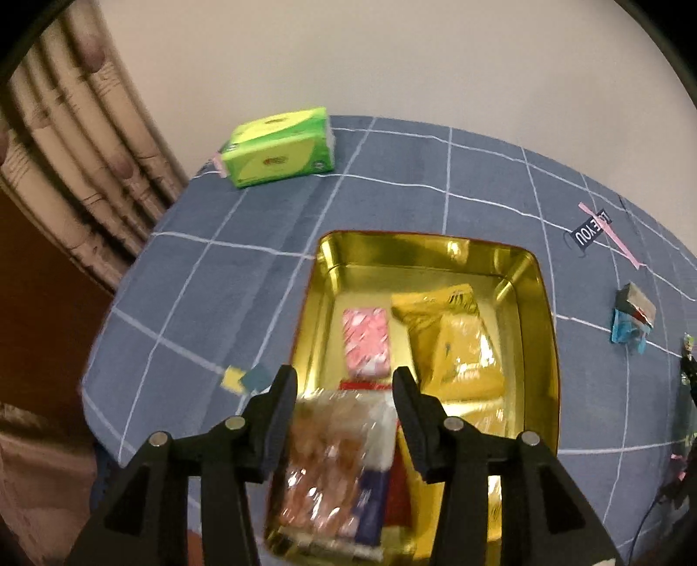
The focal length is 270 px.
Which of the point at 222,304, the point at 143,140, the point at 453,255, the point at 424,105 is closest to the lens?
the point at 453,255

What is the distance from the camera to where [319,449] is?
0.135m

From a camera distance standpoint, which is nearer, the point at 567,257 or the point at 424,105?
the point at 567,257

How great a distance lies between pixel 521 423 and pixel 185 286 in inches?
13.77

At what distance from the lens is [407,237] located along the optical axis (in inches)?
7.72

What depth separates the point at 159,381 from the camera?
212mm

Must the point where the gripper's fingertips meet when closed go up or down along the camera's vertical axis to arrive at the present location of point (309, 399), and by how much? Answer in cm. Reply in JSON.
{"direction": "down", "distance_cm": 2.6}

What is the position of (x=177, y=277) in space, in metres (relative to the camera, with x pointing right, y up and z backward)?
(-0.193, 0.026, -0.268)

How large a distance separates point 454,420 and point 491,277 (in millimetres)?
187

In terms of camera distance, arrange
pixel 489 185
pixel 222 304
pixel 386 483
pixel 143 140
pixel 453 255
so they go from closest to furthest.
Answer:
1. pixel 386 483
2. pixel 453 255
3. pixel 222 304
4. pixel 489 185
5. pixel 143 140

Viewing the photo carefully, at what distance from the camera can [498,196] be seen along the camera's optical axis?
0.268 meters

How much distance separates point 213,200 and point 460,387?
364 millimetres

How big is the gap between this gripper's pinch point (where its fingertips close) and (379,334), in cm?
6.2

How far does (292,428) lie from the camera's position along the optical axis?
0.144 metres

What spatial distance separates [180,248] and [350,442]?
299 millimetres

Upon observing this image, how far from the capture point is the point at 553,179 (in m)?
0.278

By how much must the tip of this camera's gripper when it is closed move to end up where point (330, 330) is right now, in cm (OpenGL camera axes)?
(-1.1, 1.0, -8.6)

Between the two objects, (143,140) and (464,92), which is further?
(143,140)

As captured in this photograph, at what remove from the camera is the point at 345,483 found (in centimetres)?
12.5

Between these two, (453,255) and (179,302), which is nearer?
(453,255)

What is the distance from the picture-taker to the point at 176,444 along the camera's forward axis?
6.4 cm

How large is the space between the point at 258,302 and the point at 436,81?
40.1 cm

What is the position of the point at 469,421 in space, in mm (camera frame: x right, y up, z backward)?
(80, -78, -145)

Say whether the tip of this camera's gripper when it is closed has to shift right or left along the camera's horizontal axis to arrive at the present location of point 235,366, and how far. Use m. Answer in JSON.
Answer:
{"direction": "left", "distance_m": 0.093}

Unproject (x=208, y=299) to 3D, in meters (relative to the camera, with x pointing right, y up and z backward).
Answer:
(-0.138, 0.000, -0.248)

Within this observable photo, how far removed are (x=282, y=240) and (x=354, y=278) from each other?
9.1 centimetres

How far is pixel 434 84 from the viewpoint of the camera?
0.959 feet
